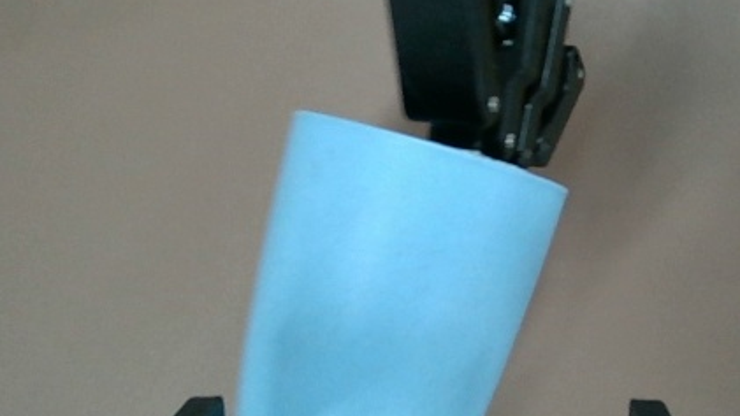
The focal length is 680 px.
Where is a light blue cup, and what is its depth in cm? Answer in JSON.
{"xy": [406, 244], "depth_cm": 20.2}
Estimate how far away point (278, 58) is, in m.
0.518
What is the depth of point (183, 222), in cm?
50.3
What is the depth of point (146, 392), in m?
0.487
